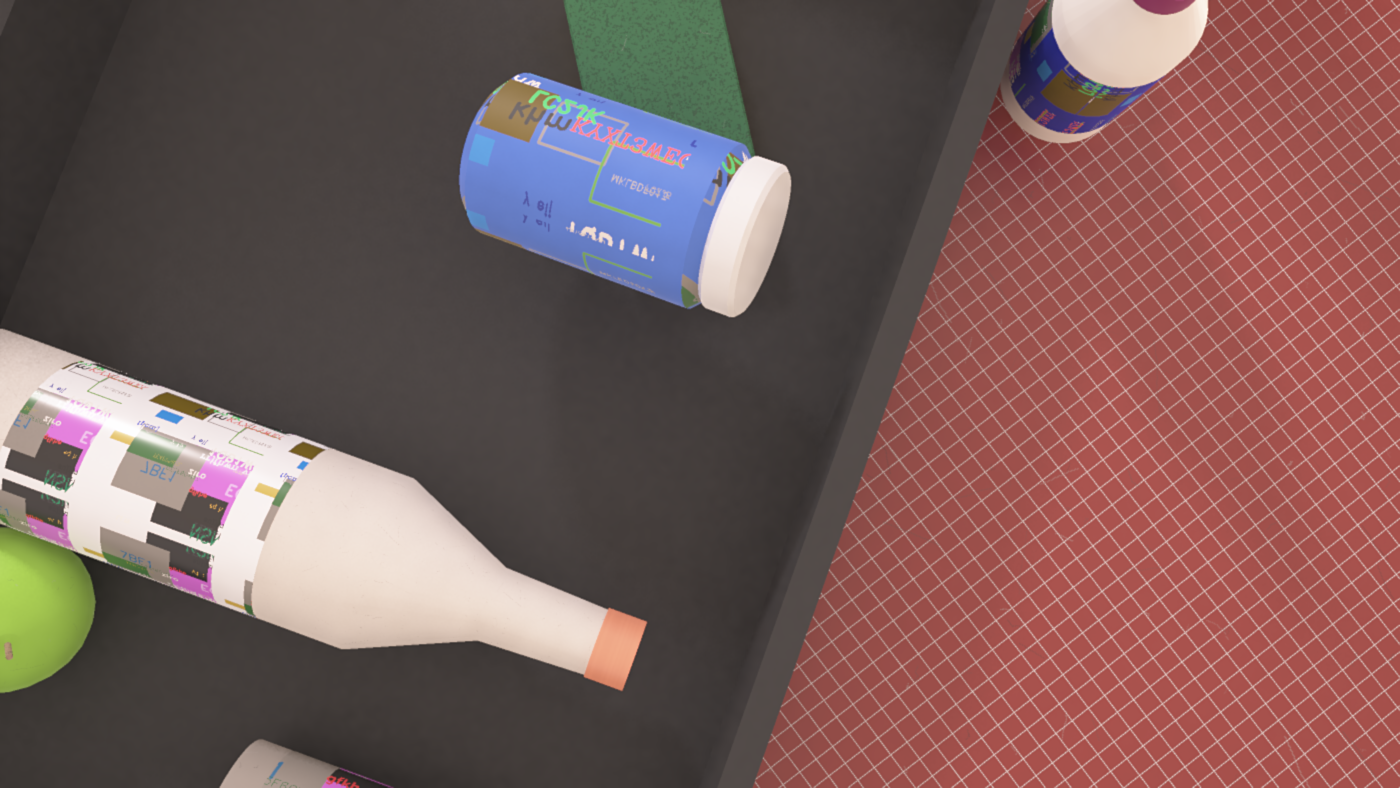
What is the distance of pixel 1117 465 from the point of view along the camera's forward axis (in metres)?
0.528

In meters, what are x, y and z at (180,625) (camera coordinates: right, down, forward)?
(-0.236, 0.105, 0.519)

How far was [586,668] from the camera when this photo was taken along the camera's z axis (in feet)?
1.538

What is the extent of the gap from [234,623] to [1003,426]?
0.363 m

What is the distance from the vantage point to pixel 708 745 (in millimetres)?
516

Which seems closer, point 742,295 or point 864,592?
point 742,295

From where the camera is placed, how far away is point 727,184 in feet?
1.398

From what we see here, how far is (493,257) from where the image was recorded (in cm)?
53.0

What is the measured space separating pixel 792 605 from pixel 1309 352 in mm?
280

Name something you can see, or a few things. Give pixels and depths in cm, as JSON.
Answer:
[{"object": "jar", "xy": [623, 194], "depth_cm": 42.6}]

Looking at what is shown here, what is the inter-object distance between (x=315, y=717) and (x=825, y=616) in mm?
235

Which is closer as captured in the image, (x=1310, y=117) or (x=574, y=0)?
(x=574, y=0)

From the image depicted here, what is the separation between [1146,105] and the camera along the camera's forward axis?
0.539m

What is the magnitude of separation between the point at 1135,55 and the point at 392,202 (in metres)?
0.326

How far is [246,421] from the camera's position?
47.9cm

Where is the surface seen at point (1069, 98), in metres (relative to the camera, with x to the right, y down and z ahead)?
(0.157, -0.125, 0.484)

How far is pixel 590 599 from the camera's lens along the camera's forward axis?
52.0cm

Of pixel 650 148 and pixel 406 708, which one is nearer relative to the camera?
pixel 650 148
